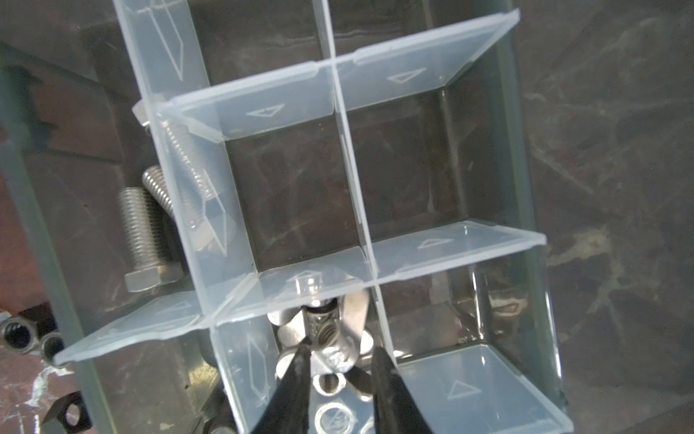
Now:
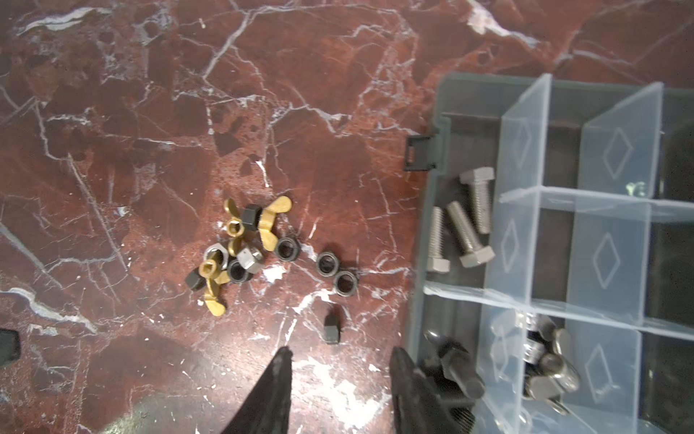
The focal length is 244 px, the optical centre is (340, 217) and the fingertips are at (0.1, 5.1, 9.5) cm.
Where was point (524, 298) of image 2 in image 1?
[200, 306]
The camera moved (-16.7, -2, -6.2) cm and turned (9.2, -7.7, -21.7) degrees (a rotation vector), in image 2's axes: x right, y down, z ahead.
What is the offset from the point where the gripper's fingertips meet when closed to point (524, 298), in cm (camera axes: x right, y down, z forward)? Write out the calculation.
Match in image 1: (200, 306)
Lens distortion: small
Corrected for the turn = (200, 306) rotated by (-9.2, 7.7, 21.7) degrees = (205, 291)
Parallax in x = 205 - 524 = -319 px
Pixels from centre = 205 - 340 = -135 px
Depth = (focal length · move right - pixels from centre · move ahead) / parallax = (244 · (-16.7) - (-135) · (-6.2)) / (-319) = (-4074.8 - 837) / (-319) = -4911.8 / (-319) = 15.4 cm
Right of the camera ≈ 11.7 cm
Down from the camera ≈ 4.7 cm
From the fingertips = (right, down, depth) - fingertips = (11.7, 4.7, 15.4) - (0.1, 5.1, 9.5) = (11.6, -0.4, 5.9) cm
Between the fingers? no
